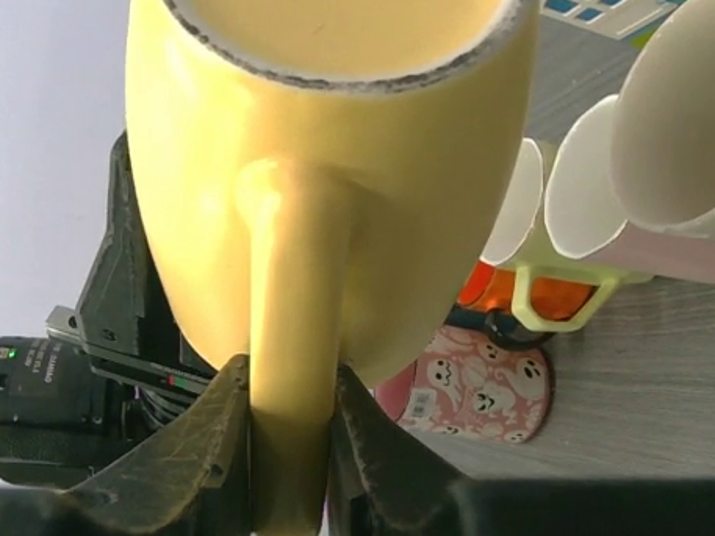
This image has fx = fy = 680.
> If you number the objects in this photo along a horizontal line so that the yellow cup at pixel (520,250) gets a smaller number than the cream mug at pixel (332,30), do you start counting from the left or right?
Right
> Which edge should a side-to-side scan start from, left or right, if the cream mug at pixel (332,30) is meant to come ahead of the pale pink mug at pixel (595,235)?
Left
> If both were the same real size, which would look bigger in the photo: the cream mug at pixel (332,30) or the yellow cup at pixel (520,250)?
The cream mug
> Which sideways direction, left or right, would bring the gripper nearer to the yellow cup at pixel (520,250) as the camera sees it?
Right
